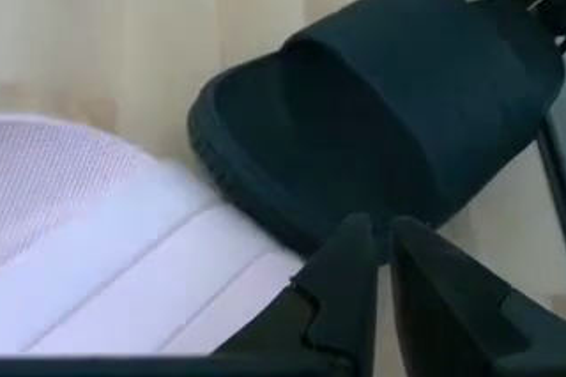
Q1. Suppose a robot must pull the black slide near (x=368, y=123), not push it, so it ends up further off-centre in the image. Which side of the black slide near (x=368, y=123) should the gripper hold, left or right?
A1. right

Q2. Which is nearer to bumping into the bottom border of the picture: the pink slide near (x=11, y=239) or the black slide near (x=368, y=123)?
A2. the pink slide

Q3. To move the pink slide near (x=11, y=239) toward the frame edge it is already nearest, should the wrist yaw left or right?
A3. right

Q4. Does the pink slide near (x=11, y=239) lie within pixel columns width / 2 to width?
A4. no

